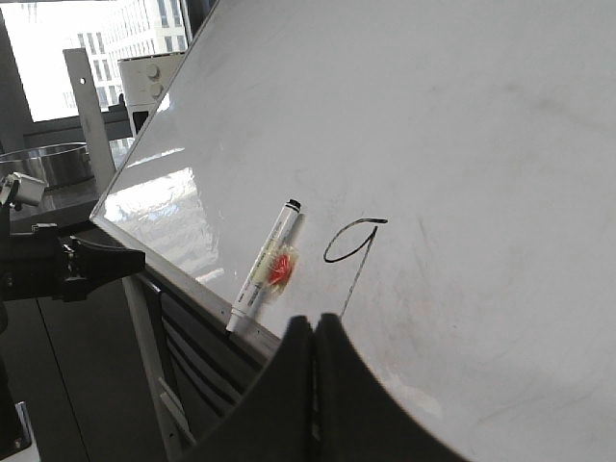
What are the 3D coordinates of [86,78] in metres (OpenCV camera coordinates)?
(-0.403, -0.255, 0.850)

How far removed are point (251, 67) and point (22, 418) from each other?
52.9 cm

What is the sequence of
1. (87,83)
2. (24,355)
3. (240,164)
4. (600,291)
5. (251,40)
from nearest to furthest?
(600,291) → (240,164) → (251,40) → (87,83) → (24,355)

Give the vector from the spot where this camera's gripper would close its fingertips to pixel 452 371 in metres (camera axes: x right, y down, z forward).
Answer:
(0.085, 0.059, 0.171)

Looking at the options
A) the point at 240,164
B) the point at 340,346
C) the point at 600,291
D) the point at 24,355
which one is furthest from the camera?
the point at 24,355

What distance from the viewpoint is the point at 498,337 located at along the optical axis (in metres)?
0.281

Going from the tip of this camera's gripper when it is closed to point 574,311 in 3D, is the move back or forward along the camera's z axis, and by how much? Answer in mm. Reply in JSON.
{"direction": "forward", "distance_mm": 143}

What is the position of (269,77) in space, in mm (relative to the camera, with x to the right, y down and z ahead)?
(-57, -197, 649)

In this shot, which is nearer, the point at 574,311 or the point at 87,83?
the point at 574,311

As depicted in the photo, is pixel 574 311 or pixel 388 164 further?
pixel 388 164

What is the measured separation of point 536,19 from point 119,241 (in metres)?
0.652

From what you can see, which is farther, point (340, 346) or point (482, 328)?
point (482, 328)

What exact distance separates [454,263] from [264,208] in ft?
0.826

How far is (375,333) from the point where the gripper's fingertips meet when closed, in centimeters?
22.9

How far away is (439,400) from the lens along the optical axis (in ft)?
0.934

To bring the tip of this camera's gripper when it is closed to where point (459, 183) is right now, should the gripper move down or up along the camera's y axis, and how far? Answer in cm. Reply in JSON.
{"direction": "up", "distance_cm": 6.0}

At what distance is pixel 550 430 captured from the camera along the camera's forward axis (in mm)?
241

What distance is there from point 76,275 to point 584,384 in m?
0.415

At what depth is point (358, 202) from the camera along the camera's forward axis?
417 millimetres

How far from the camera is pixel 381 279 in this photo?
1.166ft

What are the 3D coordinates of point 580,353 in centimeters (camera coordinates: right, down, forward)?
(14.1, 6.9, 24.8)

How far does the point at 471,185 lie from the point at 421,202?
0.041 meters

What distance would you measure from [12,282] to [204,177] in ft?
0.951

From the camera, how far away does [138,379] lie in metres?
1.207

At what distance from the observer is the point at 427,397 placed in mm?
290

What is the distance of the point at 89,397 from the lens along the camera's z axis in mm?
1163

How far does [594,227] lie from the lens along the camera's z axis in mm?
273
